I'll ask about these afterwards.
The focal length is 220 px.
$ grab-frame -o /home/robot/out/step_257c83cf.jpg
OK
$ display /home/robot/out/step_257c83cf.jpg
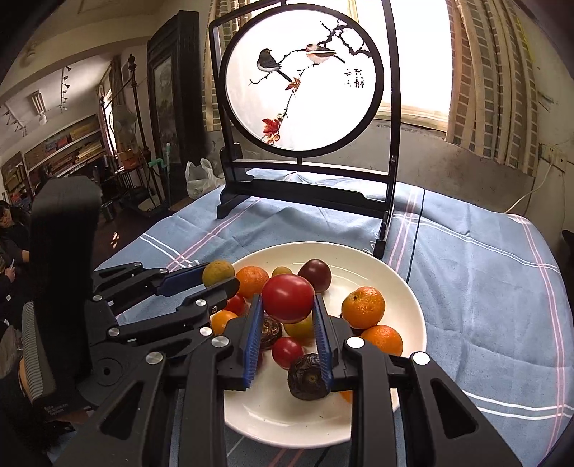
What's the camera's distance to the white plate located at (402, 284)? 23.3 cm
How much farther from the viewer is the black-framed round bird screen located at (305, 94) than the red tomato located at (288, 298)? 18.8 cm
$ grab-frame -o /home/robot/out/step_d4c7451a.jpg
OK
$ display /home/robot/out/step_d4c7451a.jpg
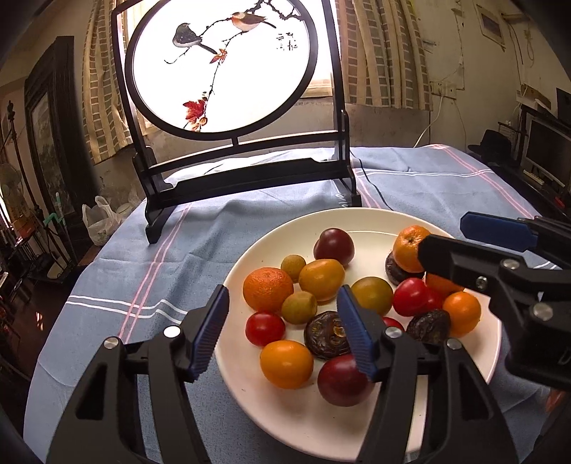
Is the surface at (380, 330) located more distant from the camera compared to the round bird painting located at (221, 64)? Nope
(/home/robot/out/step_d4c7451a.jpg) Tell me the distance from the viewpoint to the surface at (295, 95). 28.4 cm
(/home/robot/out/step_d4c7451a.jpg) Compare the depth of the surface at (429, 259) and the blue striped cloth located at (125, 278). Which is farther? The blue striped cloth located at (125, 278)
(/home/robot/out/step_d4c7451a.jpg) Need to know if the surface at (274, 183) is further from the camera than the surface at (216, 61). Yep
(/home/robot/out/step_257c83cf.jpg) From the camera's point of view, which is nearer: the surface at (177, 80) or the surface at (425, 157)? The surface at (425, 157)
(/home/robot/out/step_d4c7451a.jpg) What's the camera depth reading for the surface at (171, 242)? 30.8 cm
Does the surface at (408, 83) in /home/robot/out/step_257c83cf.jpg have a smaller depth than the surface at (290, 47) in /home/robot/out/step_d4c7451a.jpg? Nope
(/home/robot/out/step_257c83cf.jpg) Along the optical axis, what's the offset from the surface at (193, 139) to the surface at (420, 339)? -113.3 cm
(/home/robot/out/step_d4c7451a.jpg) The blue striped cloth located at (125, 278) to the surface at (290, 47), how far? 41.4 cm
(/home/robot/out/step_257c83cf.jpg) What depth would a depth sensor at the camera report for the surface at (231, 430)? 14.4 cm
